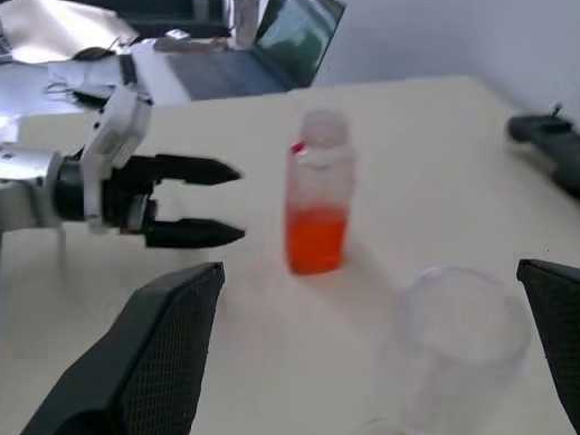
Query: Which would less easily pass through a narrow gap, the white cap at pixel column 325, row 126 or the bottle at pixel column 323, row 161?
1. the bottle 2. the white cap
Result: 1. the bottle
Query: Compared with the white cap at pixel column 325, row 126, is the bottle at pixel column 323, row 161 the object that calls for a narrower grip from the robot hand?
1. yes 2. no
Result: 2. no
